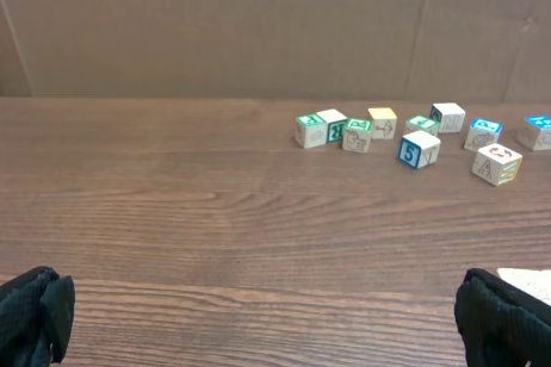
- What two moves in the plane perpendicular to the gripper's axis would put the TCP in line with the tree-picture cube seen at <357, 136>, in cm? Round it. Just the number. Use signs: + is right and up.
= [12, -11]
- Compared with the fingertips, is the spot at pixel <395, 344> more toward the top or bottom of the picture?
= bottom
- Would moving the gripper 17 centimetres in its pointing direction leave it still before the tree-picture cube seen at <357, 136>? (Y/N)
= Y
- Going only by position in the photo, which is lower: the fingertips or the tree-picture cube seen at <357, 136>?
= the fingertips
